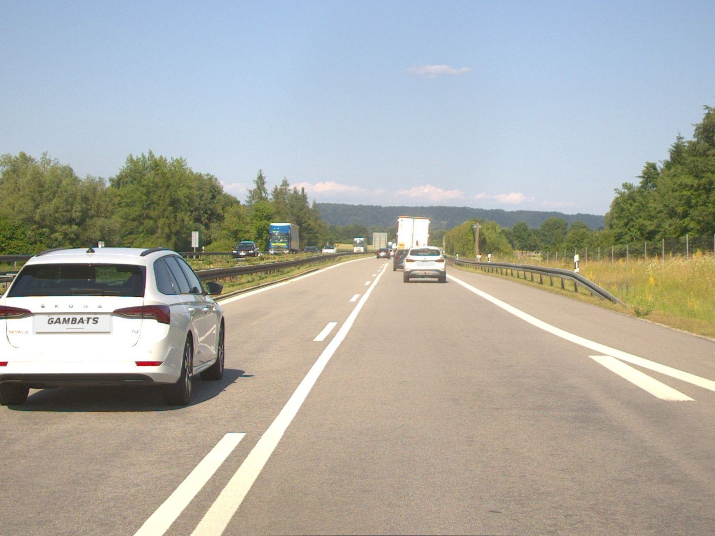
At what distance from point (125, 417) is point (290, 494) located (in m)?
4.37

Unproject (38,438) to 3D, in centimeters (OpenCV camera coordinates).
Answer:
(-248, 132, 1193)

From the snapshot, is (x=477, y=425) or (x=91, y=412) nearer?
(x=91, y=412)

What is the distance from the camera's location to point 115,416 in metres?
13.6

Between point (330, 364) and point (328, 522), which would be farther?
point (330, 364)

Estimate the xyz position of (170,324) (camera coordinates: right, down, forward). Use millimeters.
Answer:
(-1515, 461, 12464)

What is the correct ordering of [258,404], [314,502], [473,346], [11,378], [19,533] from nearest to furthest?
[19,533] → [314,502] → [11,378] → [258,404] → [473,346]

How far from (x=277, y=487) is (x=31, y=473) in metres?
1.75

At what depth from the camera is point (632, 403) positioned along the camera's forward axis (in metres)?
14.8

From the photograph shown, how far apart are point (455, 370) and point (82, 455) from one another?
26.1 feet

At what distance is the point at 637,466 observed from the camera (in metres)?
10.6

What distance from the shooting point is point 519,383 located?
55.2 feet

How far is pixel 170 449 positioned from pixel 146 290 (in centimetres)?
119

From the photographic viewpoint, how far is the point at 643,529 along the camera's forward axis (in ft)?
27.2

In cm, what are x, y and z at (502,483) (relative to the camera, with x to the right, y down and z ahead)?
(94, 139, 990)

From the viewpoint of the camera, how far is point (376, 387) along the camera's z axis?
53.1ft

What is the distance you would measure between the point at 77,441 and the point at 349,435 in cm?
211

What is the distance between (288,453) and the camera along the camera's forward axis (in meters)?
11.1

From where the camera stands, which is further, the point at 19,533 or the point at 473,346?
the point at 473,346

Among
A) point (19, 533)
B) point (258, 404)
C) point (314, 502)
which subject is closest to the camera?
point (19, 533)

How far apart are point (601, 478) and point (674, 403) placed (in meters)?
5.14

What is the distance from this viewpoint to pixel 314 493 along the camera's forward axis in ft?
30.7

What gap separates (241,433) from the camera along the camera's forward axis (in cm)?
1222
